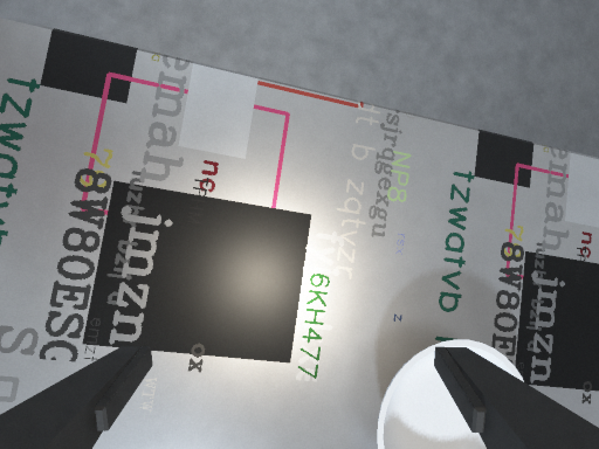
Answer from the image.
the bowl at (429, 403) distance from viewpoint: 0.20 m.
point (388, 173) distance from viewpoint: 0.21 m.
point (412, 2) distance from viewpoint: 1.13 m.
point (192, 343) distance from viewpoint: 0.18 m.
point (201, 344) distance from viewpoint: 0.18 m.
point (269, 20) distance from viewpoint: 1.04 m.
